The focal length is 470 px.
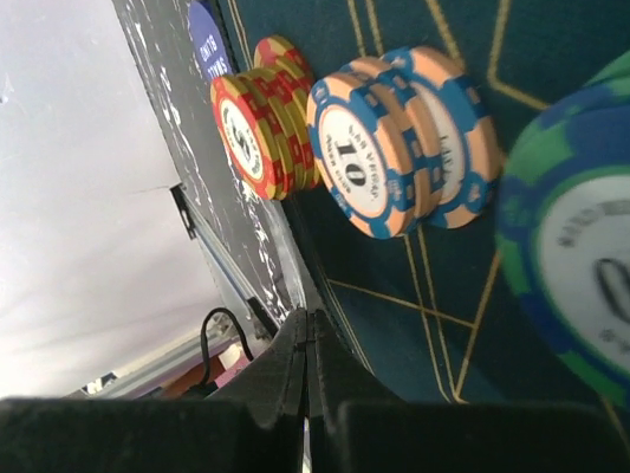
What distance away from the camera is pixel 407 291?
144mm

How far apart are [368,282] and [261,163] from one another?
0.059m

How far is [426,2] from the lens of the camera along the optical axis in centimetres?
8.6

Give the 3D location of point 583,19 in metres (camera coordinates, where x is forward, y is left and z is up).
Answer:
(0.063, -0.036, 0.029)

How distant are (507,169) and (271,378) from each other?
0.056m

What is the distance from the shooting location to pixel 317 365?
95 millimetres

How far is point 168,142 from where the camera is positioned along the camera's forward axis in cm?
48.4

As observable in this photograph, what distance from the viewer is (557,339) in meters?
0.064

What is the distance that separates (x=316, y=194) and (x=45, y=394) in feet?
2.257

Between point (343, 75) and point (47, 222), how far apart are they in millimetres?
539

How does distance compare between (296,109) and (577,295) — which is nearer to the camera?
(577,295)

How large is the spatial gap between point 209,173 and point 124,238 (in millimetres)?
293

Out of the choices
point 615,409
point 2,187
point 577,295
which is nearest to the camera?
point 577,295

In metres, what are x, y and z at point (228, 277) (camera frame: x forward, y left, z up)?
(0.559, 0.104, -0.050)

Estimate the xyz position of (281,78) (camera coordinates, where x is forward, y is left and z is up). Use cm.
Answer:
(13.2, 0.9, 4.4)

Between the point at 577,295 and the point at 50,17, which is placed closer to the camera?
the point at 577,295

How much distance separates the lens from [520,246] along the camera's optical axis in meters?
0.063

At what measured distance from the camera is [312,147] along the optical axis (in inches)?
4.91

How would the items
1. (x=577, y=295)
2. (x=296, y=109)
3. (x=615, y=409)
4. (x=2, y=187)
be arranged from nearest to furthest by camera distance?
(x=577, y=295) → (x=615, y=409) → (x=296, y=109) → (x=2, y=187)

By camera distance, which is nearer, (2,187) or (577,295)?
(577,295)

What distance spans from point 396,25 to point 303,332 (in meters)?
0.074

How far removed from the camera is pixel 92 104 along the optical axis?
1.599 feet

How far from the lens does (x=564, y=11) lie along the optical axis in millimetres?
64
